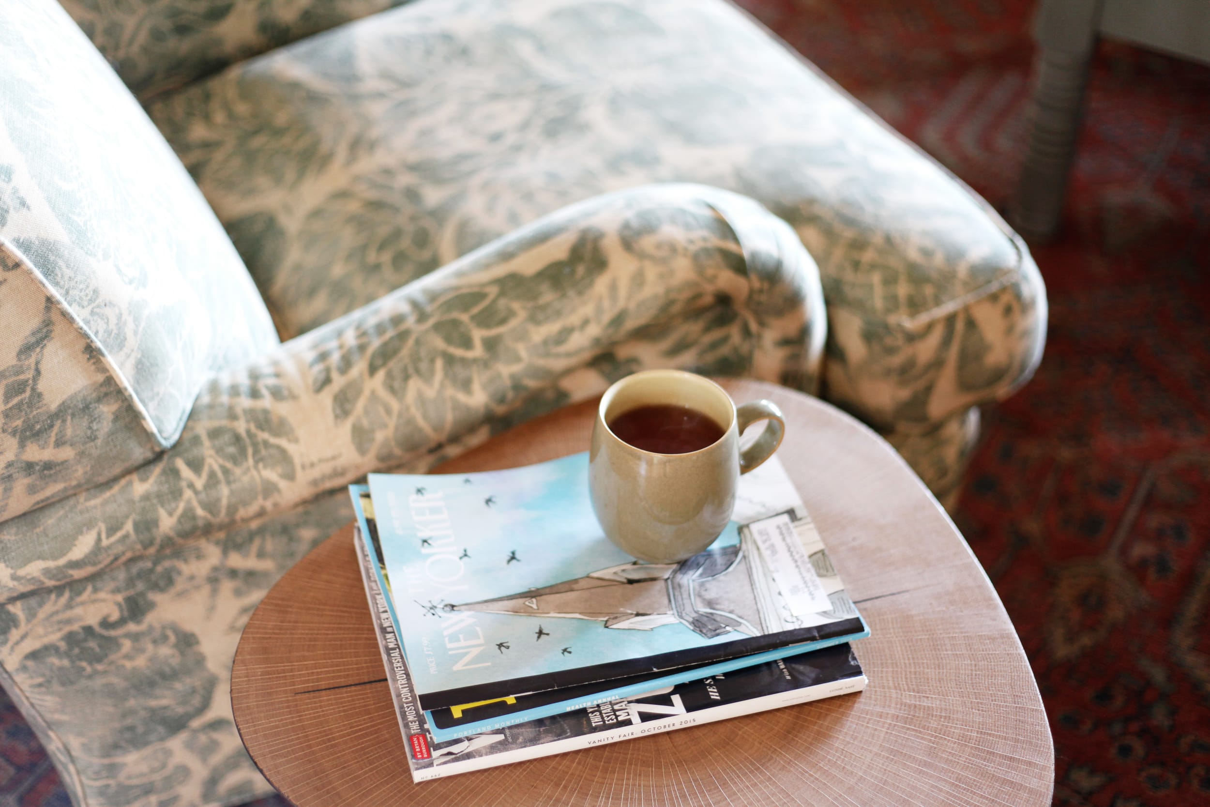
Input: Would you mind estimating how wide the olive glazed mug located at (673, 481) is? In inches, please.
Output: 3.8 in.
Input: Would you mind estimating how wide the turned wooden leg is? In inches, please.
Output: 2.2 in.
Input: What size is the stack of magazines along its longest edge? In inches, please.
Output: 11.1 in.
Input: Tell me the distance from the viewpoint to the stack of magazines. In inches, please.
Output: 30.8 in.
